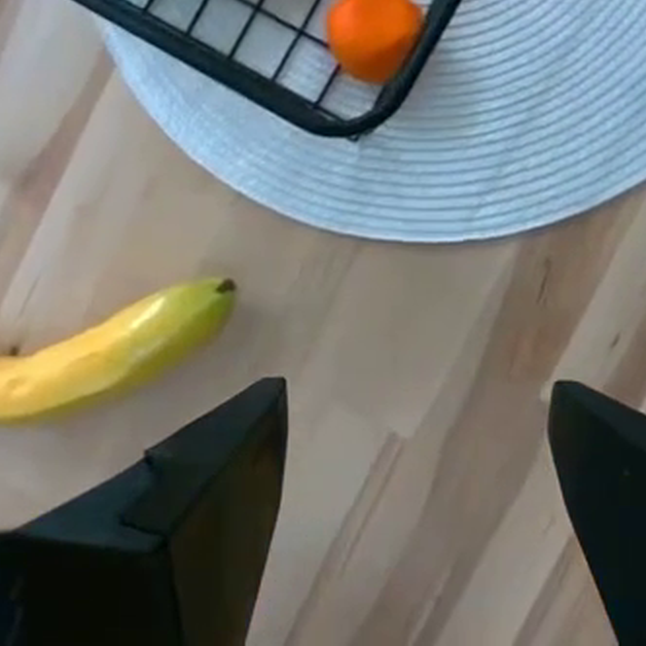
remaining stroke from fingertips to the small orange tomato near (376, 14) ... 20.5 centimetres
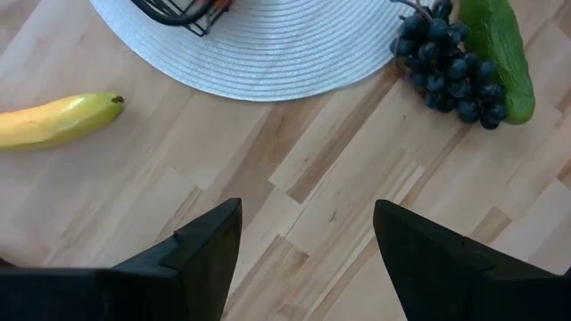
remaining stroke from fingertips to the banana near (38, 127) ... 14.3 centimetres
